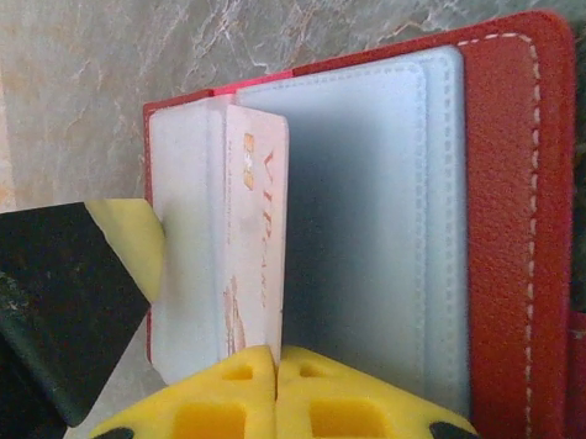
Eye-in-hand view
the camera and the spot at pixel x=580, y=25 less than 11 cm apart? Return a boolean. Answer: True
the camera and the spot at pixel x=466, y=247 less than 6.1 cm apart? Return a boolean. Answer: False
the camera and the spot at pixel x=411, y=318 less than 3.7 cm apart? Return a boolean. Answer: False
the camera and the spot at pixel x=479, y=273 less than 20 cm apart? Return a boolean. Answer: True
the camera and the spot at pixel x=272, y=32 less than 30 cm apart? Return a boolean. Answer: True
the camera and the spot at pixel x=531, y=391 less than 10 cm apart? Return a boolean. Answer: True
